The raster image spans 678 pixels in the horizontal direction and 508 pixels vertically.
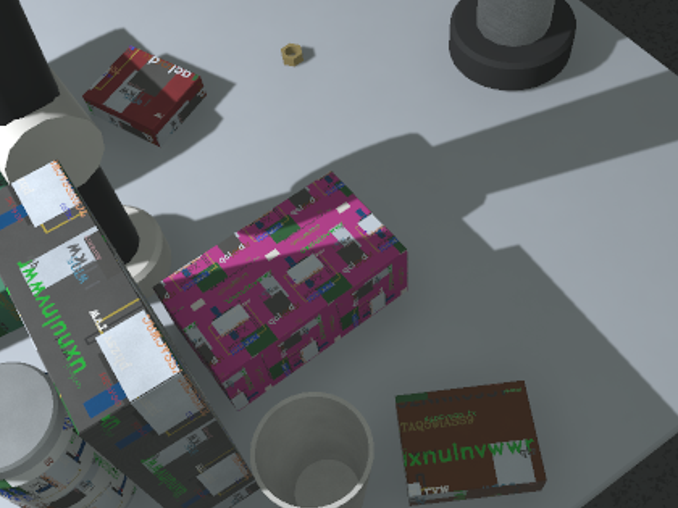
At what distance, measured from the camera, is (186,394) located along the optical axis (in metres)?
0.40

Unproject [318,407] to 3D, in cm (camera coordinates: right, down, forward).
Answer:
(-1.3, 9.7, 49.9)

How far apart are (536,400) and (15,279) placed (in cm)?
36.8

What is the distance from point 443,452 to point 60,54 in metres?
0.56

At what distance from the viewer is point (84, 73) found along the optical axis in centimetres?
79.1

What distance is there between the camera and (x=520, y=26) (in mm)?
694

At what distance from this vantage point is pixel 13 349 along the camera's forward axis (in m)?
0.64

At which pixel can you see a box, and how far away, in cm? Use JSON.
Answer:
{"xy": [146, 95], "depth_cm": 73.2}

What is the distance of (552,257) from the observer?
64.0cm

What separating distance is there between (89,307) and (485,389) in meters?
0.29

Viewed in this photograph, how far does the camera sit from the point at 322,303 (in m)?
0.56

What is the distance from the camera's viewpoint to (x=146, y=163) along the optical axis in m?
0.72

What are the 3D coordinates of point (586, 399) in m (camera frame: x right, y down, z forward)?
(0.181, 0.106, 0.576)

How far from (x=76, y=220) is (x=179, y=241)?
251mm

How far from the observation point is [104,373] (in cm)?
37.9
